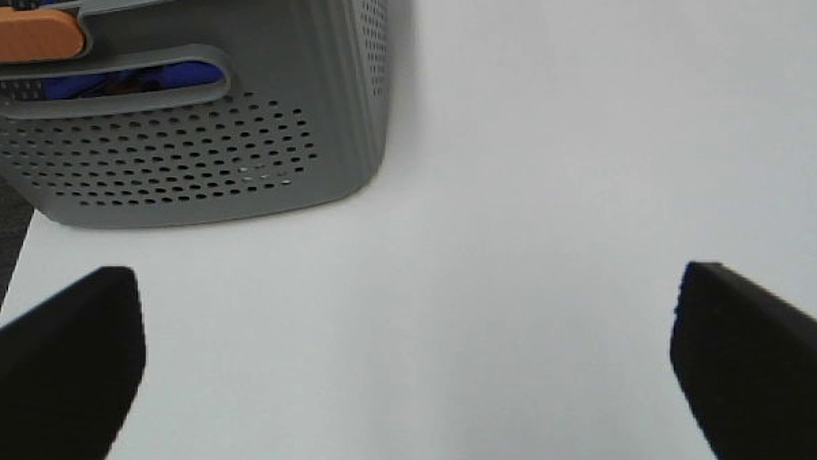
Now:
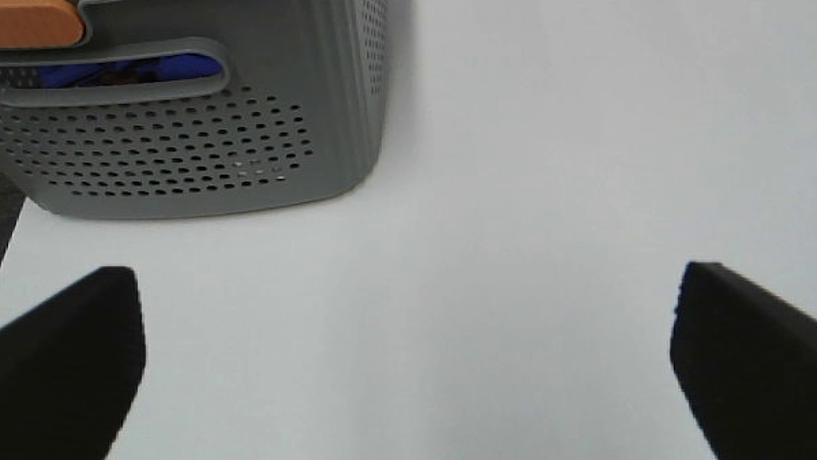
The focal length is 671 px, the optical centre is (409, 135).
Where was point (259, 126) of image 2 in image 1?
[263, 131]
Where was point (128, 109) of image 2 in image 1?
[132, 119]
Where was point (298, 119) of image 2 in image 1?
[300, 123]
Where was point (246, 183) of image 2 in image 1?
[251, 188]
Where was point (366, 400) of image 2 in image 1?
[377, 401]
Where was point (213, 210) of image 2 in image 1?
[220, 216]
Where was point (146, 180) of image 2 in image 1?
[152, 189]
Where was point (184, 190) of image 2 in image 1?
[191, 197]
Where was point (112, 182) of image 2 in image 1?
[119, 191]
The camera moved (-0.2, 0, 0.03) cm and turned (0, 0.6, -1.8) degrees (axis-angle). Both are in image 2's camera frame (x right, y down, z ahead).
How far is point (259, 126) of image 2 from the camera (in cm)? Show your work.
Match in image 1: (263, 131)
Lens distortion: small
Without the rotation = (263, 131) rotated by (0, -0.6, 1.8) degrees = (256, 126)
Parallax in x = 256 - 259 = -3 px, too small to triangulate
Depth: about 36.9 cm
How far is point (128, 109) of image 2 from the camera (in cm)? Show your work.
Match in image 1: (132, 119)
Lens distortion: small
Without the rotation = (132, 119) rotated by (0, -0.6, 1.8) degrees = (124, 110)
Parallax in x = 124 - 128 = -4 px, too small to triangulate
Depth: about 34.3 cm
